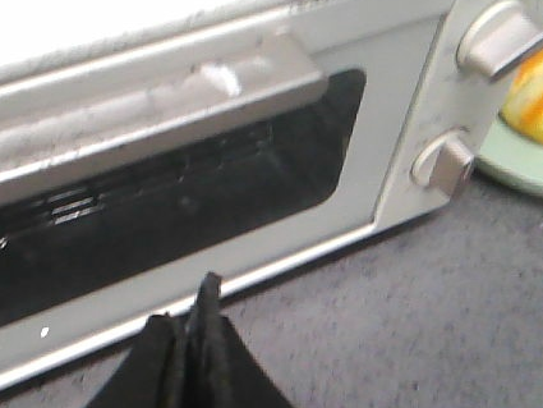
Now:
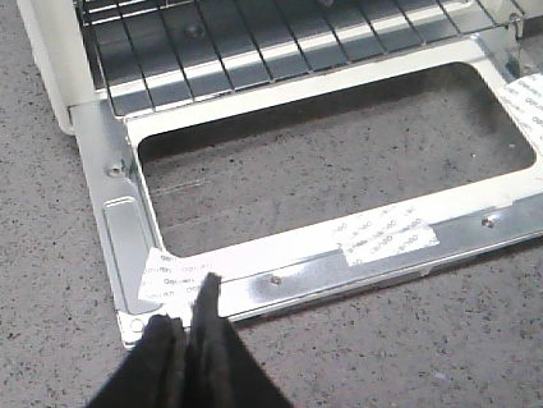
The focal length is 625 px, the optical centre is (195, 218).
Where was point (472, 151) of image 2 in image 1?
[369, 389]
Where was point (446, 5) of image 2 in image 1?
[324, 214]
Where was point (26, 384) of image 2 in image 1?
out of view
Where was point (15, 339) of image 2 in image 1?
out of view
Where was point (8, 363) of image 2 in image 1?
out of view
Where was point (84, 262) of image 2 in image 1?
out of view
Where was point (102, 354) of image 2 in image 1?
out of view
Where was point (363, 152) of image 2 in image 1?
hidden
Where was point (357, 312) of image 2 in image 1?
out of view
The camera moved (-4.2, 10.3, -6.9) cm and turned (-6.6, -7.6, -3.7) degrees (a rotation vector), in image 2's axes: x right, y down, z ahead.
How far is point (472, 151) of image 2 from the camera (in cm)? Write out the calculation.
In image 1: (369, 389)
Lens distortion: small
With the camera's turn undone = (369, 389) rotated by (6.6, 7.6, 3.7) degrees = (447, 333)
Parallax in y = 333 - 151 = 182 px
Pixels from centre = 333 - 218 = 115 px
Depth = (focal length * move down - pixels from centre * move ahead) / parallax = (625 * 10.3 - 115 * (-6.9)) / 182 = (6437.5 - (-793.5)) / 182 = 7231 / 182 = 39.7 cm
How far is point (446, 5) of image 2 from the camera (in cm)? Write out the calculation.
In image 1: (324, 214)
Lens distortion: small
With the camera's turn undone = (324, 214) rotated by (6.6, 7.6, 3.7) degrees = (417, 152)
Parallax in y = 152 - 5 = 147 px
Pixels from centre = 152 - 218 = -66 px
Depth = (focal length * move down - pixels from centre * move ahead) / parallax = (625 * 10.3 - (-66) * (-6.9)) / 147 = (6437.5 - 455.4) / 147 = 5982.1 / 147 = 40.7 cm
